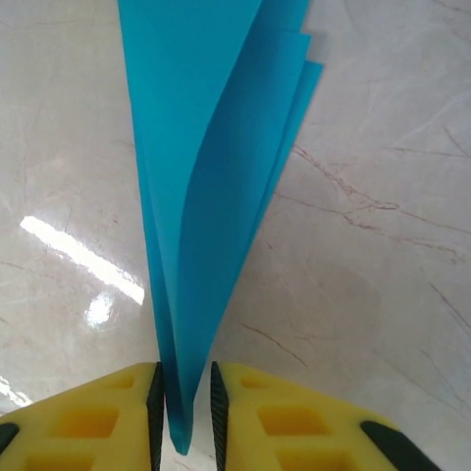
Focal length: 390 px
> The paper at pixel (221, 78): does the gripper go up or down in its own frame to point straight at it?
up
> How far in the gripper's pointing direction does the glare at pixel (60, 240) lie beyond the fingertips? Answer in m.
0.025 m
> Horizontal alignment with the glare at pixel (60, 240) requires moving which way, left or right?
left
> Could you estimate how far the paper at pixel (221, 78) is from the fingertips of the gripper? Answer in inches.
2.8 in
